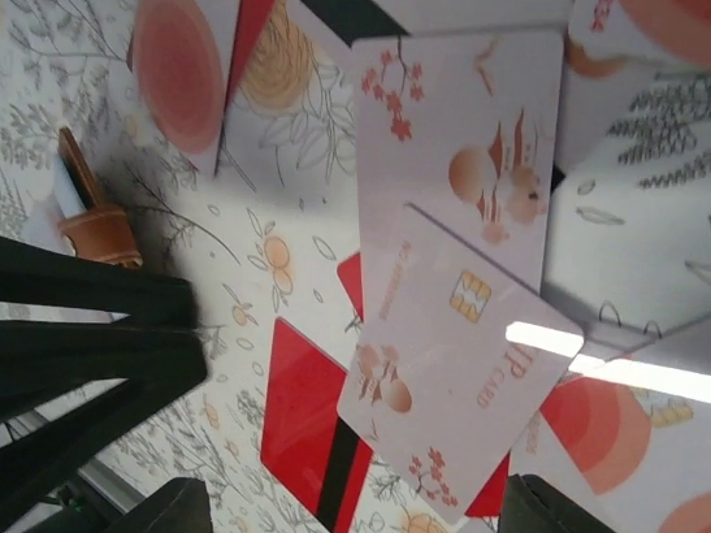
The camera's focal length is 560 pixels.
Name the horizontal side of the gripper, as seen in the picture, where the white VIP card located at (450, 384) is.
right
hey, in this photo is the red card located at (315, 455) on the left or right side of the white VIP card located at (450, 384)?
left
